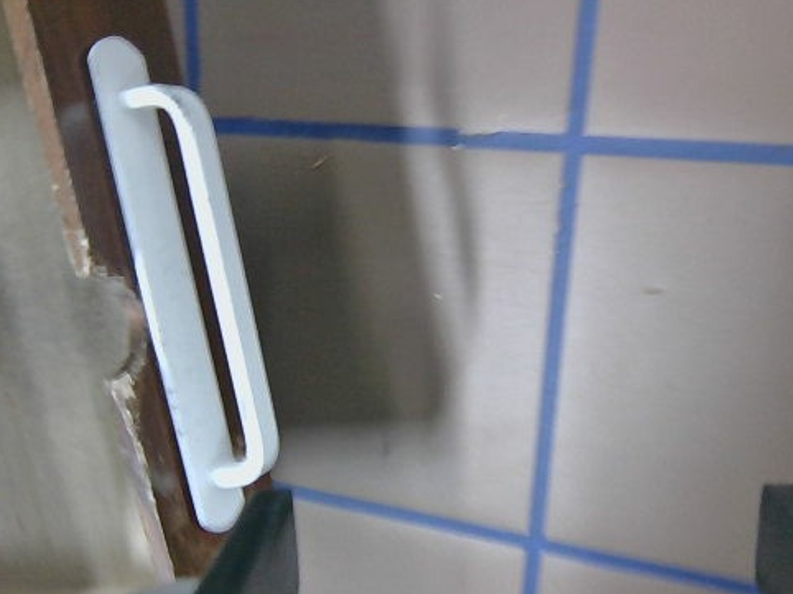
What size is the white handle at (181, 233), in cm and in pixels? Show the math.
True size ~ 17.9 cm
Opposite edges: (140, 55), (240, 486)
Apparent size = sqrt((240 - 140)**2 + (486 - 55)**2) = 442 px
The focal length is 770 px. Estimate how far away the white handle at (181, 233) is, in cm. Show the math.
Depth = focal length * true size / apparent size = 770 * 17.9 / 442 = 31.2 cm
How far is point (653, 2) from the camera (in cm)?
36.6
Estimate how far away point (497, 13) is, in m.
0.39
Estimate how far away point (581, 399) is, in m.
0.43
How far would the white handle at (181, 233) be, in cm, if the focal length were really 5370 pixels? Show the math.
Depth = focal length * true size / apparent size = 5370 * 17.9 / 442 = 217.5 cm
